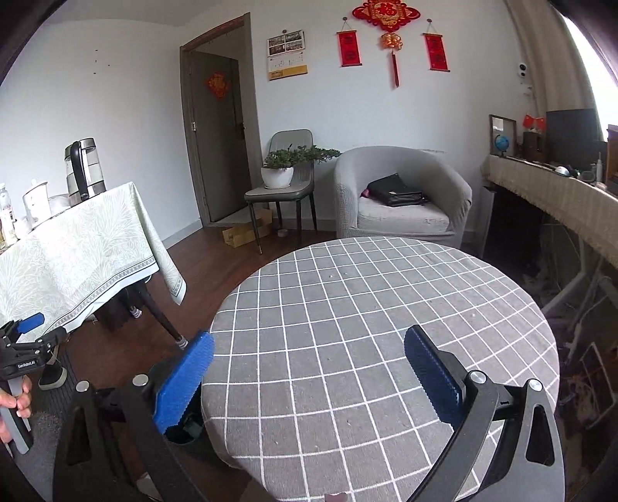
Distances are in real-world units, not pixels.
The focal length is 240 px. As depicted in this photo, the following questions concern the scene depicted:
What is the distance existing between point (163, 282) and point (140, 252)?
39.41 inches

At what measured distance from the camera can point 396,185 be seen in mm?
1329

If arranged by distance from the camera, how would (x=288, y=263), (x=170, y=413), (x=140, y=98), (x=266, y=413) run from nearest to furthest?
(x=170, y=413)
(x=266, y=413)
(x=288, y=263)
(x=140, y=98)

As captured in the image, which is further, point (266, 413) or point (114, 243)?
point (114, 243)

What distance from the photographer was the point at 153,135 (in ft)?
5.192

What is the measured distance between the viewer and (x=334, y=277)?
374mm

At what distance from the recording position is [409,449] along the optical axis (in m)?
0.133

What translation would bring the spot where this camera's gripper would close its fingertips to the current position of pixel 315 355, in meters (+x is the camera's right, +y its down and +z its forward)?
(0.007, 0.066, 0.112)

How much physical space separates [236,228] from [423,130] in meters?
1.629

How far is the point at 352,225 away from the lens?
1.121 meters

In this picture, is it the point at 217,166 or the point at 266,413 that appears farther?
the point at 217,166

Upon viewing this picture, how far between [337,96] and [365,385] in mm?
1743

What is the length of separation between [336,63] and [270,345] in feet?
5.932

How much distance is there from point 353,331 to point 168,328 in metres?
0.816

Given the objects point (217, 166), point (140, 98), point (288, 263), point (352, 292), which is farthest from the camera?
point (217, 166)

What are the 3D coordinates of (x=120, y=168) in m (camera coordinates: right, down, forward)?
(-1.525, -0.745, 1.371)

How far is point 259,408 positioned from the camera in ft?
0.610

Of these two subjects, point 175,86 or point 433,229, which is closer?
point 433,229

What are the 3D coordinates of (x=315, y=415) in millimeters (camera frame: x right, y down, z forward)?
(6, 136, 178)

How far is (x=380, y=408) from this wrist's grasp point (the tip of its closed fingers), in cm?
12.4

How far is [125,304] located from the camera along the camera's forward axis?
1036 mm

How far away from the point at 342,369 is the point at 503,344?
202 mm

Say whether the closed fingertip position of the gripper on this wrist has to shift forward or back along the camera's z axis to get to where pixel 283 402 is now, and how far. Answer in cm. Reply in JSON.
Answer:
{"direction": "forward", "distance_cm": 6.2}

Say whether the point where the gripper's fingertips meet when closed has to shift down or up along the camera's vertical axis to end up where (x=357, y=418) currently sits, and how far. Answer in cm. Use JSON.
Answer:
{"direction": "down", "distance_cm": 10.0}

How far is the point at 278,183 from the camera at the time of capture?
4.919ft

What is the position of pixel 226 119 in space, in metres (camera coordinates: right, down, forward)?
(-0.955, -1.643, 2.288)

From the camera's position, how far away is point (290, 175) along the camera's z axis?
59.46 inches
